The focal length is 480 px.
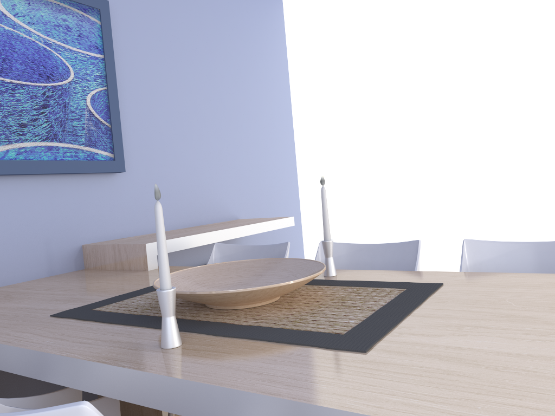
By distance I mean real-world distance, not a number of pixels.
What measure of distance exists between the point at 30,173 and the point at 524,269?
204 centimetres

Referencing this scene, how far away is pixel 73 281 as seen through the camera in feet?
6.63

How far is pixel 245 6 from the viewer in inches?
145

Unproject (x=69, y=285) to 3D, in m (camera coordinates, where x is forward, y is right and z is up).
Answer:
(1.93, -0.84, -0.31)

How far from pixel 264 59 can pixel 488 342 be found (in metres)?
3.35

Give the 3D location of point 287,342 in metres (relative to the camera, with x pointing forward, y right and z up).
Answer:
(0.97, 0.02, -0.27)

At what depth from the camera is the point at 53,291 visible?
1824mm

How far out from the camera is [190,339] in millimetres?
1061

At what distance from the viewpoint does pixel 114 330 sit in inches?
46.8

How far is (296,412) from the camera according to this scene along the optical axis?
2.33 feet

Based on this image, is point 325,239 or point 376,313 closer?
point 376,313

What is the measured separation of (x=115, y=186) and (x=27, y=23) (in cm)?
86

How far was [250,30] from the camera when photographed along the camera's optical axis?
3726 millimetres

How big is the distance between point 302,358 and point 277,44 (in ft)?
11.7

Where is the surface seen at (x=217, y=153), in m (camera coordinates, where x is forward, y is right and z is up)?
(3.31, -0.41, 0.38)

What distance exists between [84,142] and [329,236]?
1394mm

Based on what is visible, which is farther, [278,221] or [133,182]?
[278,221]

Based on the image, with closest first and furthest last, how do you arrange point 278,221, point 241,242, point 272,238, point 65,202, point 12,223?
1. point 12,223
2. point 65,202
3. point 278,221
4. point 241,242
5. point 272,238

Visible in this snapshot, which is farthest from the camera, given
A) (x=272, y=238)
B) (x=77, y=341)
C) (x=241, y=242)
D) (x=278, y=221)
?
(x=272, y=238)

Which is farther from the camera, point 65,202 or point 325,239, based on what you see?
point 65,202

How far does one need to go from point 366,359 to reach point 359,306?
0.37 m

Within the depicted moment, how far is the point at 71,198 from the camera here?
7.75ft

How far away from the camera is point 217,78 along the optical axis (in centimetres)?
336
